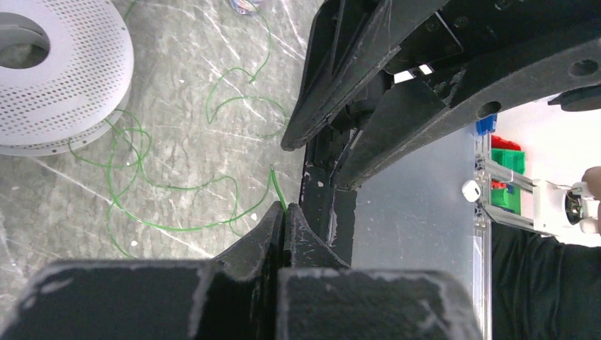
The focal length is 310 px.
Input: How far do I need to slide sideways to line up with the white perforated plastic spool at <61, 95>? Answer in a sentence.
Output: The arm's lateral step to align the jaws with the white perforated plastic spool at <61, 95> is 9.0 in to the left.
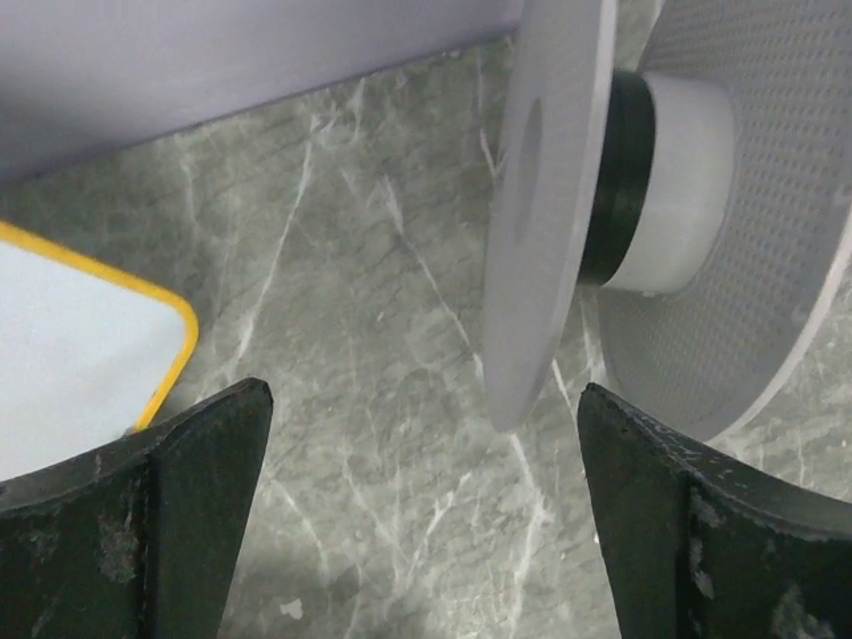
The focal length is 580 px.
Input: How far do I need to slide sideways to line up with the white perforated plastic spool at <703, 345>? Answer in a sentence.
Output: The arm's lateral step to align the jaws with the white perforated plastic spool at <703, 345> is 3.5 in to the right.
